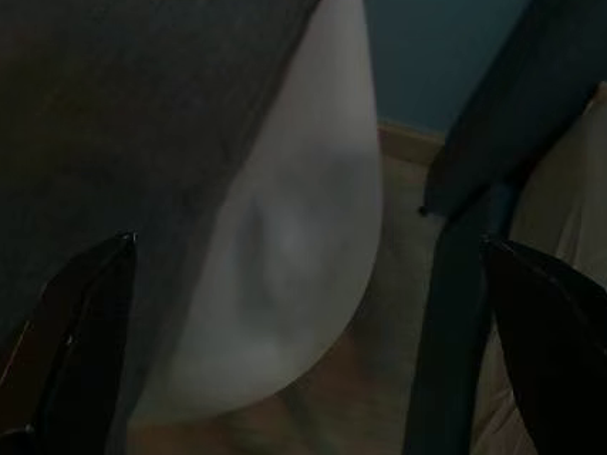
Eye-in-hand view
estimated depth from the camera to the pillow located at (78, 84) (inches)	9.8
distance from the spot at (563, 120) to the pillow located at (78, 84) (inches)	19.6
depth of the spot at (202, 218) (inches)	11.3
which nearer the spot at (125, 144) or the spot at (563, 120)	spot at (125, 144)
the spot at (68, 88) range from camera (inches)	9.8
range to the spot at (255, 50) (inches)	11.8
